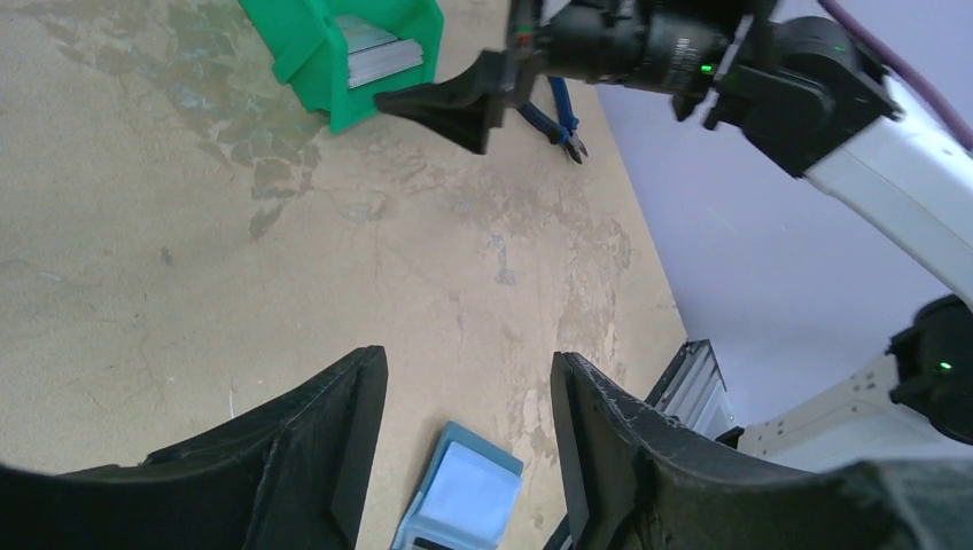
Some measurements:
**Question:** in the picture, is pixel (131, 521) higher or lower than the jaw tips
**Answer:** Lower.

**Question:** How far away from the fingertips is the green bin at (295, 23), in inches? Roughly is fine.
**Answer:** 12 in.

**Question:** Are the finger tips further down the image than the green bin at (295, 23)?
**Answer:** Yes.

